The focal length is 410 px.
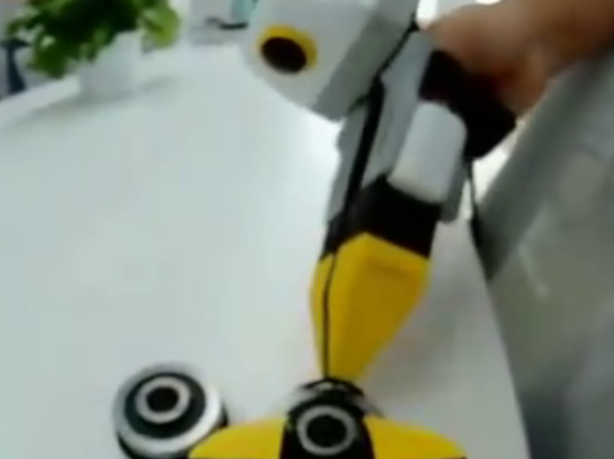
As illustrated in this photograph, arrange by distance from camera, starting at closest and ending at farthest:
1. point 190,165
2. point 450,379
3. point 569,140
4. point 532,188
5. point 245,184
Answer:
point 450,379, point 569,140, point 532,188, point 245,184, point 190,165

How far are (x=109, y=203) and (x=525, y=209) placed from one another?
318 millimetres

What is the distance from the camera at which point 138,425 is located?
0.393 feet

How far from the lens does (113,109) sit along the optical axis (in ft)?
2.016

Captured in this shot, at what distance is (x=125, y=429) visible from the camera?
0.388 ft

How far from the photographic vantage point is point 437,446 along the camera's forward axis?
8.5cm

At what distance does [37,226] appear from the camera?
0.908ft

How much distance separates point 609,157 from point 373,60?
0.506 ft

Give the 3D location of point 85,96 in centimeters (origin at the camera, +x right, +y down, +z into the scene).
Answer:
(-49.3, -29.4, 77.2)

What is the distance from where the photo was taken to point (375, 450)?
0.090 m

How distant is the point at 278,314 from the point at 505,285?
0.504ft

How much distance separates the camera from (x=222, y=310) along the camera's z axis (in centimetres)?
20.2

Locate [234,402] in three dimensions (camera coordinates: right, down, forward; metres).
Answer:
(-0.030, 0.070, 0.152)

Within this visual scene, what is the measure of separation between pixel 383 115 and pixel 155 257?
0.165m

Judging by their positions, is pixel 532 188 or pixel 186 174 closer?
pixel 532 188

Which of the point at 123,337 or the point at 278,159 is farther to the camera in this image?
the point at 278,159

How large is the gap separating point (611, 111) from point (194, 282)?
0.270m

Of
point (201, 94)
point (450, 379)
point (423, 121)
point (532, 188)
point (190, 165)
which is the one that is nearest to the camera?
point (423, 121)

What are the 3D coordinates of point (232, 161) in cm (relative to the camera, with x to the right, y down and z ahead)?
(-7.1, -6.5, 38.0)

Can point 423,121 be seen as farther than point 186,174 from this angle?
No

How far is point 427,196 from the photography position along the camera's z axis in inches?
4.96

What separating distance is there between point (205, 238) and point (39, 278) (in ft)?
0.383

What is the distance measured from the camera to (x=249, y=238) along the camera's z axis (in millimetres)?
261
